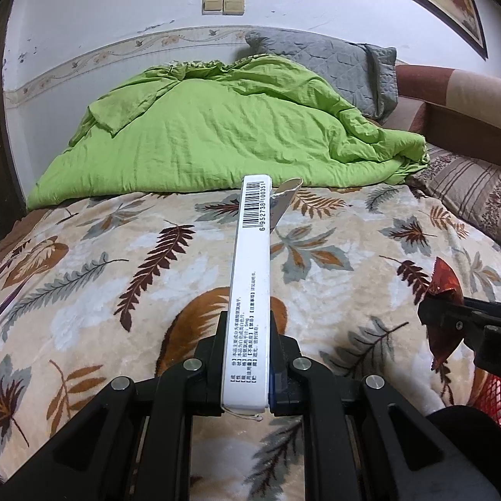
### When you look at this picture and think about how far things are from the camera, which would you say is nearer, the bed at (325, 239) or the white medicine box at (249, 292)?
the white medicine box

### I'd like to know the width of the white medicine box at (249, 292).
around 14 mm

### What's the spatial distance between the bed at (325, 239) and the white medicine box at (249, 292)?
around 321 mm

